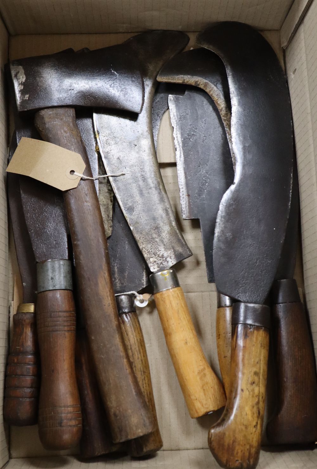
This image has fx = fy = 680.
Question: Kindly provide the distance between the point at 2,97 and the paper price tag at 47,163. (in mm) Roughly is fine. Number only.
Answer: 101

Question: Could you tell me how far apart the point at 36,376 and the wooden handle at 98,288 really are? (in mm) Roughly is fine. Number only.
Answer: 105

Question: how far the point at 255,393 from the point at 198,177
(in mm) Roughly is fine. Number only.
Answer: 237

Question: Guess how far the paper price tag at 47,163 is from the lens. (in mm) Roughly is fine. Number only.
Answer: 683

Question: I'd like the distance from the camera to the wooden handle at 98,288. (in mm) Roughly is fine. Number only.
Answer: 660

Question: Please report the distance between the lens and the point at 198,177. (in mm) Roughly is fine. Number only.
Answer: 731

Question: Find out if the point at 36,376 is farther than 300mm from the camera
Return a boolean.
Answer: True

